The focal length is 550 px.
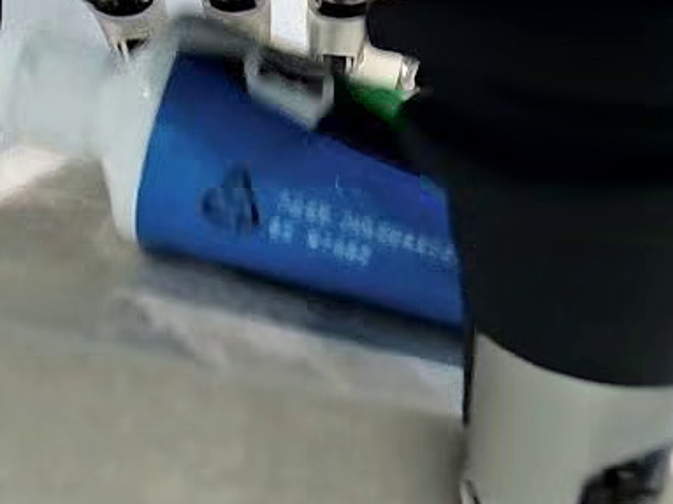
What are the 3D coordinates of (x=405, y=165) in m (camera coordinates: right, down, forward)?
(0.014, -0.017, 0.111)

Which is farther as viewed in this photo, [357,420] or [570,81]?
[357,420]

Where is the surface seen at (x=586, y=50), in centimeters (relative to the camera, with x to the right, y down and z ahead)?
(2.1, -1.7, 4.7)

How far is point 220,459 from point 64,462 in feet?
0.116

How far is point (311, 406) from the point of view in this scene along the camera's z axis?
116mm

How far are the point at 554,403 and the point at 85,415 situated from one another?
9.6cm

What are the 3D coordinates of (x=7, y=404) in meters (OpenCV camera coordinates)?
(-0.071, 0.033, 0.116)

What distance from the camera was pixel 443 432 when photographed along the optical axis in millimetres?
120

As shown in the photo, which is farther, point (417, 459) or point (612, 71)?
point (417, 459)

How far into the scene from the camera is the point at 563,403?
70mm

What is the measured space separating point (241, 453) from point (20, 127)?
0.089 m

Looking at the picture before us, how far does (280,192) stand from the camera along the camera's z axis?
105 millimetres

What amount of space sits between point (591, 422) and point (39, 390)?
105 mm

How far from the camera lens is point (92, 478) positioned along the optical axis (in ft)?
0.408

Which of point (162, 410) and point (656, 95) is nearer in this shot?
point (656, 95)

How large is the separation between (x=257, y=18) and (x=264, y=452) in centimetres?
12.0

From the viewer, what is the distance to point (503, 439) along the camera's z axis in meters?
0.079

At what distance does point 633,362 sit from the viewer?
6.3cm

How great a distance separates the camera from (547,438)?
0.243 ft

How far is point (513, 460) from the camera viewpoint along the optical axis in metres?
0.080

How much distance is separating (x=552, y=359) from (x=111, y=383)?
8.8 cm
